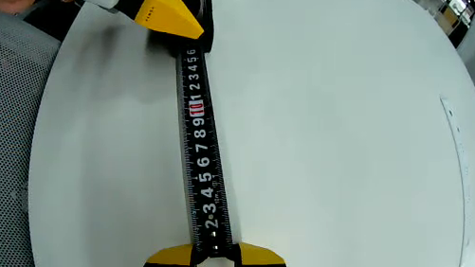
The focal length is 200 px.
> Determine whether the tape measure at column 205, row 183 is wider than 5 centimetres.
No
> Estimate depth: the tape measure at column 205, row 183. Tell me briefly.
About 11.6 centimetres.
